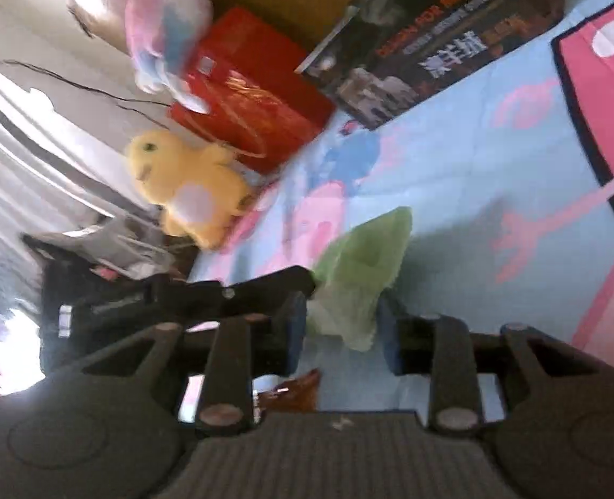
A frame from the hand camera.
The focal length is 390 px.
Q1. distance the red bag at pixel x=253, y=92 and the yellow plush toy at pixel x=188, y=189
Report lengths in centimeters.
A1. 19.1 centimeters

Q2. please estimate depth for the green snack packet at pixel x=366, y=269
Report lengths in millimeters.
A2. 150 millimeters

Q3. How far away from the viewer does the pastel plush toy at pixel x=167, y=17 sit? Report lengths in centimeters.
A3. 40.8 centimeters

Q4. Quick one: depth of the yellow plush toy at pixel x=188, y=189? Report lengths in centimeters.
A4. 58.4 centimeters

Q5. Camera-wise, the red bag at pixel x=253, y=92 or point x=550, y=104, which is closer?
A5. point x=550, y=104

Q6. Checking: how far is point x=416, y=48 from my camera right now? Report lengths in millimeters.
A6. 227 millimeters

